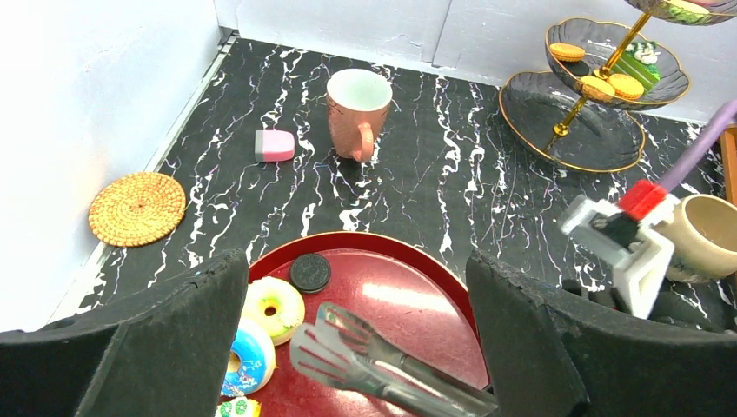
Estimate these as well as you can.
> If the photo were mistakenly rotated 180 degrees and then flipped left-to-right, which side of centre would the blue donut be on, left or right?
left
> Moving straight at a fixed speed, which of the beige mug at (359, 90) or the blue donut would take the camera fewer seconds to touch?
the blue donut
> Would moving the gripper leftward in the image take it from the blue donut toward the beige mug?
no
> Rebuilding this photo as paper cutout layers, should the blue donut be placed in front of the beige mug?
yes
